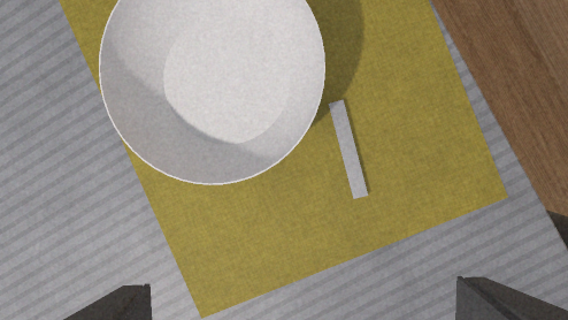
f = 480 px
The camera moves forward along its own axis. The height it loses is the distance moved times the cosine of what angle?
6°

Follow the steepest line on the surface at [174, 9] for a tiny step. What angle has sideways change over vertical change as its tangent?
35°

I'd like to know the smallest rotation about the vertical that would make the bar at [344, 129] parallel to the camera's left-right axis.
75°

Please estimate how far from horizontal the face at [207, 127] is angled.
0°

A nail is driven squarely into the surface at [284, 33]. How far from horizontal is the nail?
39°

